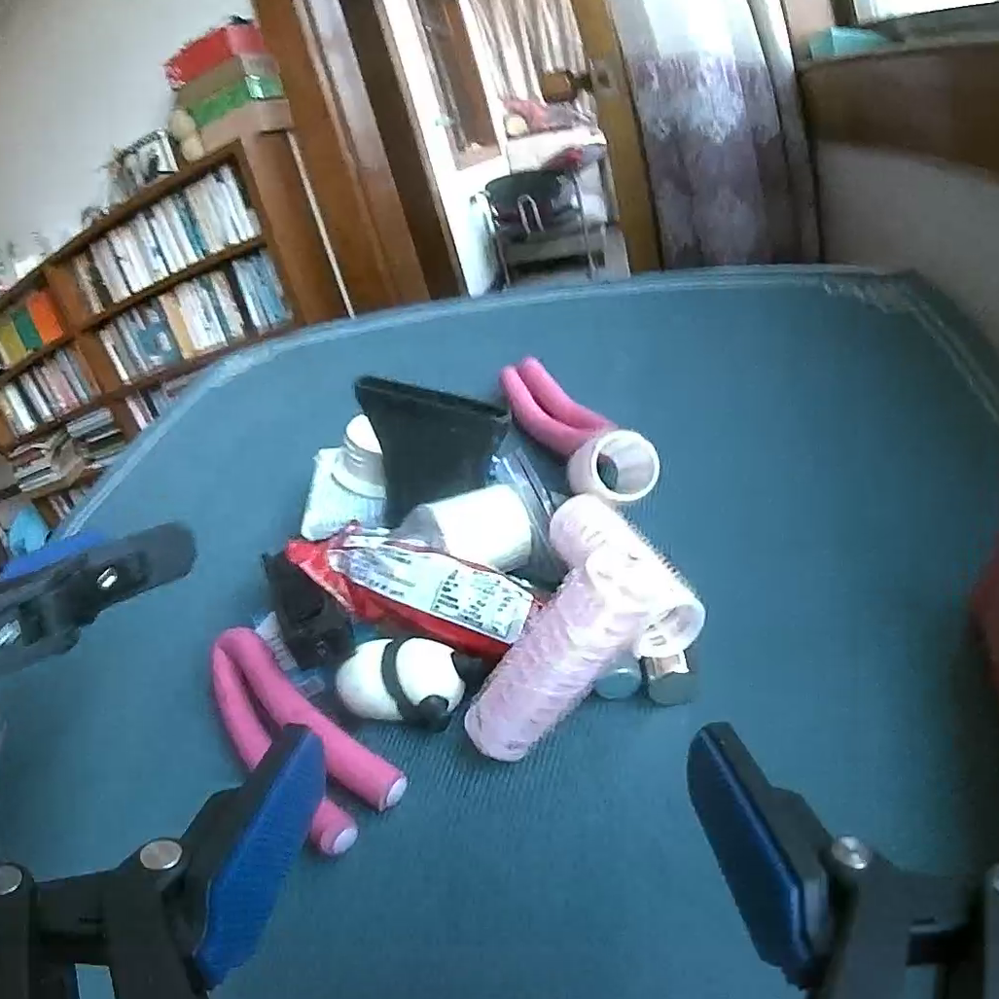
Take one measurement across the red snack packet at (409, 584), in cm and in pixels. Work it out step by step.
True size ~ 3.0 cm
Edge pixels: (397, 623), (422, 544)
Size in pixels = sqrt((422 - 397)**2 + (623 - 544)**2) = 83 px
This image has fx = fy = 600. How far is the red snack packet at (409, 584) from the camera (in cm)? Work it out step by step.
Distance = focal length * true size / size in pixels = 600 * 3.0 / 83 = 21.7 cm
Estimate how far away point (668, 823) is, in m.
0.164
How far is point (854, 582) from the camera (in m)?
0.208
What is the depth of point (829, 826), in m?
0.147
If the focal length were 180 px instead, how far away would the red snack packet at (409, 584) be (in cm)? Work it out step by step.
Distance = focal length * true size / size in pixels = 180 * 3.0 / 83 = 6.5 cm
